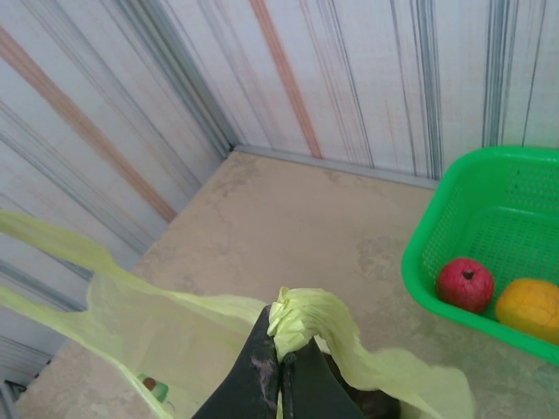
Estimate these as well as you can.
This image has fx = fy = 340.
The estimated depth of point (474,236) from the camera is 0.505 m.
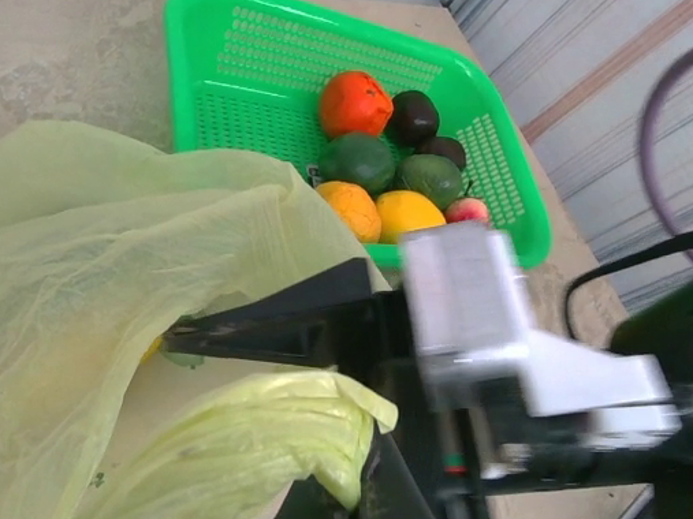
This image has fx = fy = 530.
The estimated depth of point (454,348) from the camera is 0.130 m.
